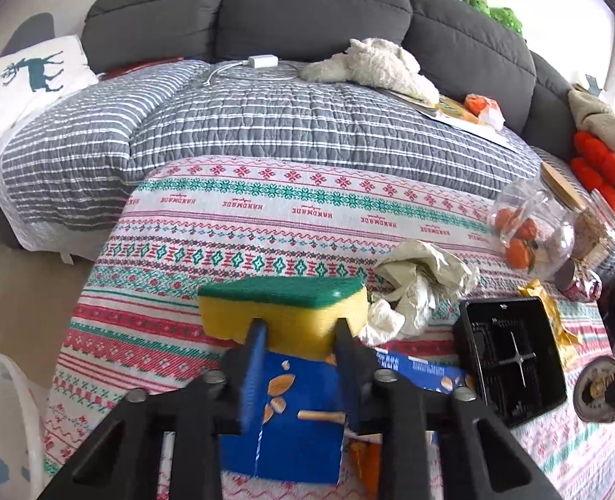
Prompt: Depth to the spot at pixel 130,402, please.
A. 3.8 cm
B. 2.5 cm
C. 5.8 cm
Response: C.

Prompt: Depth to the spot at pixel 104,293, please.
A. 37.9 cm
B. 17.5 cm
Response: B.

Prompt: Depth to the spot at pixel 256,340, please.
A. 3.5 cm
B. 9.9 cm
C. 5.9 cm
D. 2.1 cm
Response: B.

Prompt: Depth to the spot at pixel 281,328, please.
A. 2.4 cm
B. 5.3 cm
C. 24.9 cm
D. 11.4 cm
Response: D.

